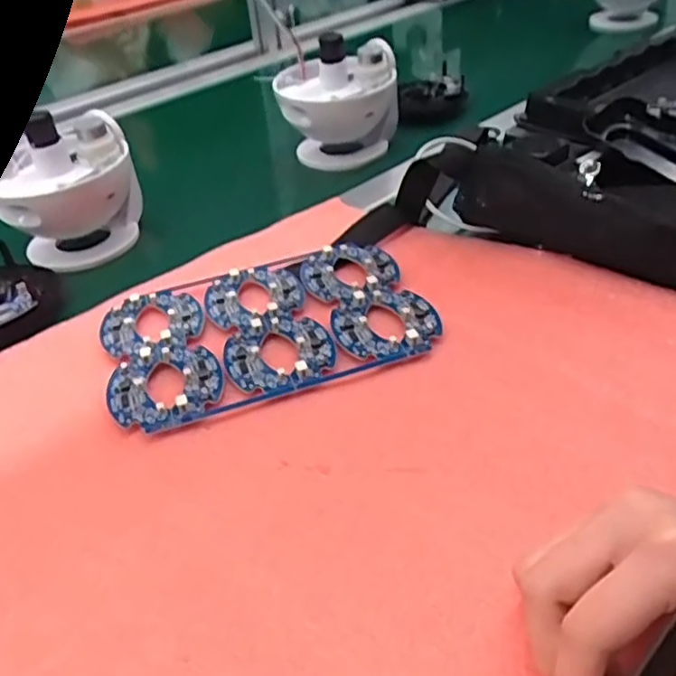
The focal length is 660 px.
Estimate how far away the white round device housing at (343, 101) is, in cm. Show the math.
Edge pixels: (335, 31), (335, 171)
True size ≈ 14.0 cm
Apparent size = 171 − 31 = 140 px
Depth = focal length × true size / apparent size = 660 × 14.0 / 140 = 66.0 cm
